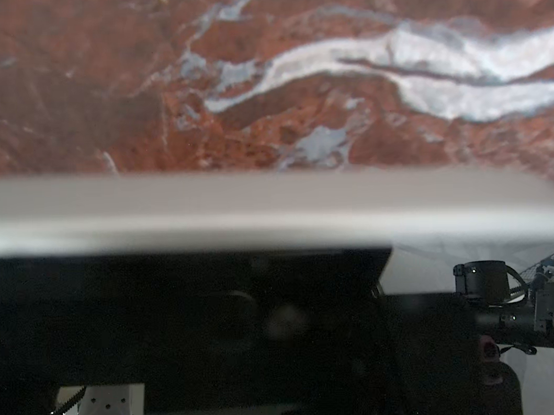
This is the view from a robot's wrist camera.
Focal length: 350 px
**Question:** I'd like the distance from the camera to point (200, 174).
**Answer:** Approximately 7.9 centimeters.

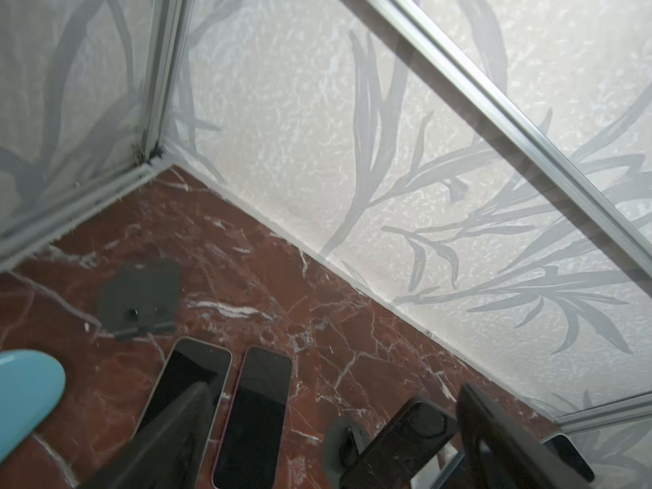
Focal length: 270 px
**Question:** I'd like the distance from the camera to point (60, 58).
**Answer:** Approximately 32.3 centimeters.

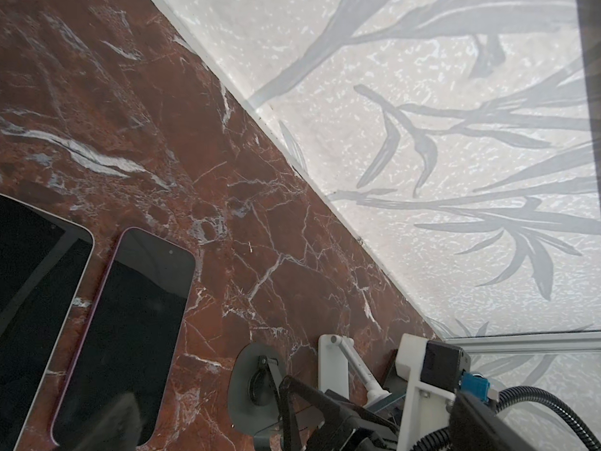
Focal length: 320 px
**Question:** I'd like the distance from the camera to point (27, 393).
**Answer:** Approximately 19.4 centimeters.

